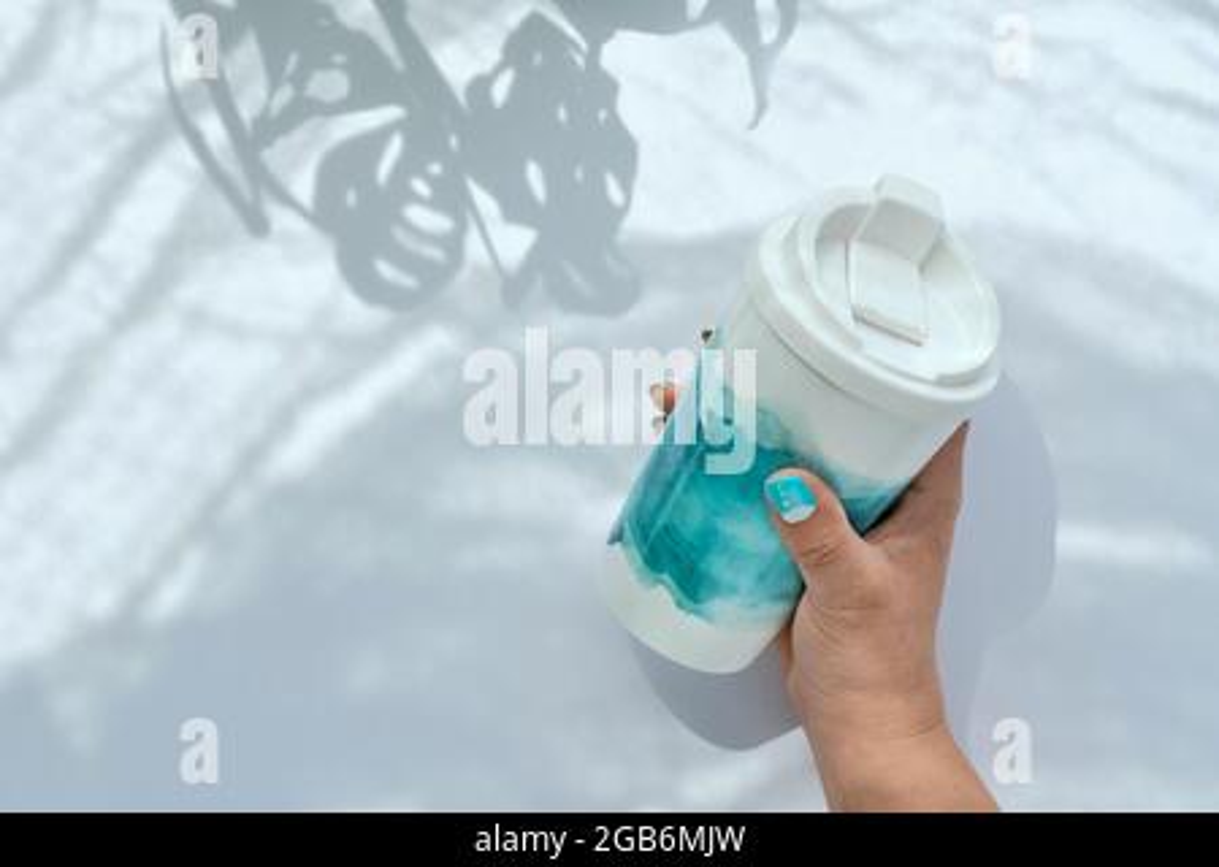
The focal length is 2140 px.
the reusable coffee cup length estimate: 17.0 cm
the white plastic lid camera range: 66.9 cm
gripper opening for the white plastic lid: 8.4 cm
